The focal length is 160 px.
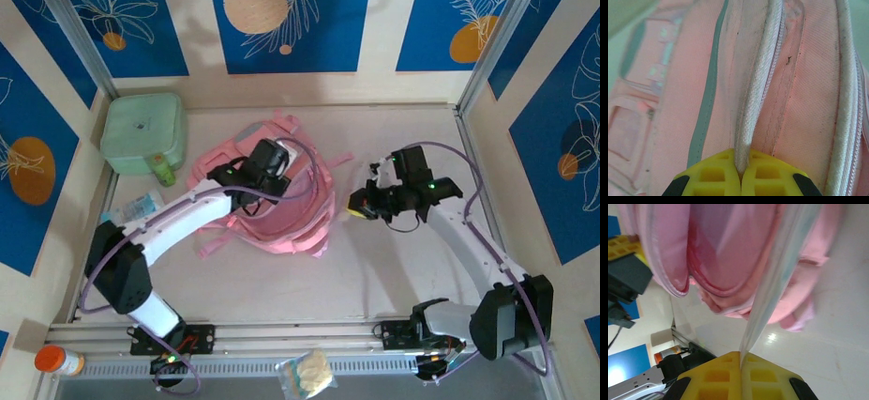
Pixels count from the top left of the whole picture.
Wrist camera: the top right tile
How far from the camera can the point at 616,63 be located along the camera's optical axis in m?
0.368

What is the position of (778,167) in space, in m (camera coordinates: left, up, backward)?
(-0.017, -0.030, -0.069)

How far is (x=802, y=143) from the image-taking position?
0.278 feet

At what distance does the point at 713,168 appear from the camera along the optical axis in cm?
7.1

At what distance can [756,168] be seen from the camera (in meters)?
0.069

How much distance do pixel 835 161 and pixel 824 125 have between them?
1.7cm

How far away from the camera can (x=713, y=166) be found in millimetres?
71

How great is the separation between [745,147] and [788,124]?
0.031 m

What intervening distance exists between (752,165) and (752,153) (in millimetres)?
12

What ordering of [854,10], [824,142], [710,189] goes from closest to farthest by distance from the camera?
[710,189]
[824,142]
[854,10]

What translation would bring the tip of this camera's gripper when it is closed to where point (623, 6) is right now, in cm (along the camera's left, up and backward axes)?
(27.7, 25.3, -28.9)

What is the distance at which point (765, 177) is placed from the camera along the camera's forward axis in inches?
2.76

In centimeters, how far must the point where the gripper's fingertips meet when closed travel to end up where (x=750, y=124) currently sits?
3.0

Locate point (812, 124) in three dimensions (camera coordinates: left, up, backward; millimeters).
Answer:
(-39, -14, -84)

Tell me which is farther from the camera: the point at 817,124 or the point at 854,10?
the point at 854,10

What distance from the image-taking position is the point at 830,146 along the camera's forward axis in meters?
0.077

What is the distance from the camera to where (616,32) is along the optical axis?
1.294 ft

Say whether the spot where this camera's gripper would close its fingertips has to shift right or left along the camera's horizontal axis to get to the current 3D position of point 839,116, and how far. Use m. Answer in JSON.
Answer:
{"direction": "right", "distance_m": 0.048}

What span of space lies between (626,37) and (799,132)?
0.451m

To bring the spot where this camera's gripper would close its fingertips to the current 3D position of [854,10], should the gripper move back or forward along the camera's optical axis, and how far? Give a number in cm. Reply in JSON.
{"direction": "forward", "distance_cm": 16.2}

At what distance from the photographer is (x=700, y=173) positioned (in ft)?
0.212

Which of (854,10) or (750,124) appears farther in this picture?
(854,10)

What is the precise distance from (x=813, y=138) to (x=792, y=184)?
0.034 m

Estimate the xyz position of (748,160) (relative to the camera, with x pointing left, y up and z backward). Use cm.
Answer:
(-0.4, -2.9, -7.3)

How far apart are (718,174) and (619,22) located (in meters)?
0.490

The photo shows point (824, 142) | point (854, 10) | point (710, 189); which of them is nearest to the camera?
point (710, 189)
